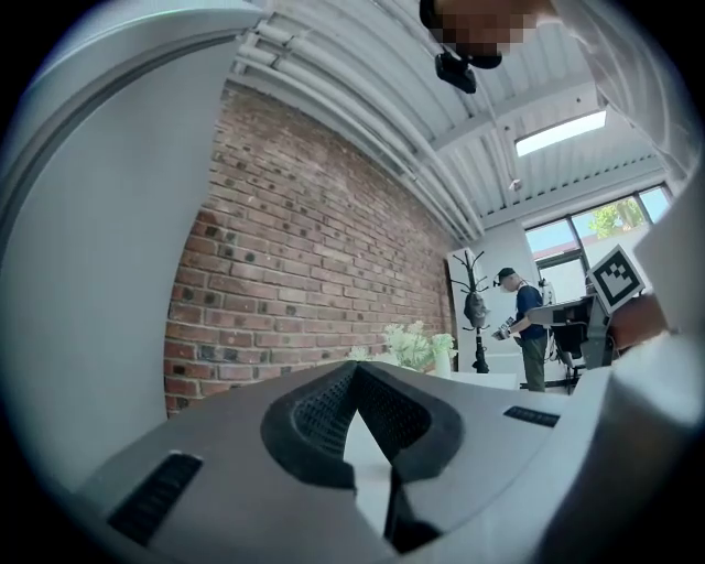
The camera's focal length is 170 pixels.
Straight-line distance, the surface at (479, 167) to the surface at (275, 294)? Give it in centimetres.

Close to 263.6cm.

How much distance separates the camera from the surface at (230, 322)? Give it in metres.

The camera is 0.475m from the surface at (230, 322).

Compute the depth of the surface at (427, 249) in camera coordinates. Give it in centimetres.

Looks like 161.0cm.

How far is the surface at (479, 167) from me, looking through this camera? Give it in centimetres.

It's about 159.3cm away.

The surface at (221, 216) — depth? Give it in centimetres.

Depth: 51.1cm.

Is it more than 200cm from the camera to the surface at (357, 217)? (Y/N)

N

